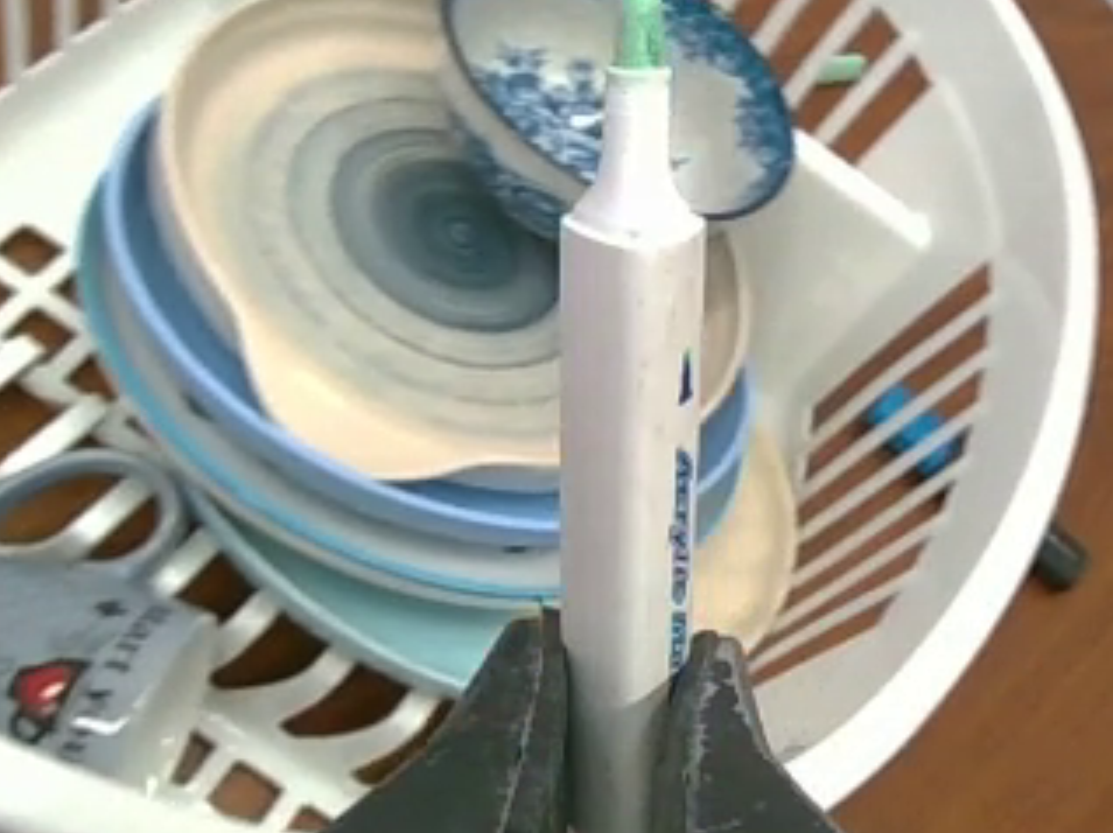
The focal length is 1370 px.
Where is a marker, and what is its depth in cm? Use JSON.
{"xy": [628, 232], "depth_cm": 11.3}
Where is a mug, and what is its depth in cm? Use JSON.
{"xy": [68, 659], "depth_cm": 29.7}
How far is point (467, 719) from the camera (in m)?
0.114
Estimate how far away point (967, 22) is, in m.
0.444
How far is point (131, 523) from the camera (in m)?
0.361
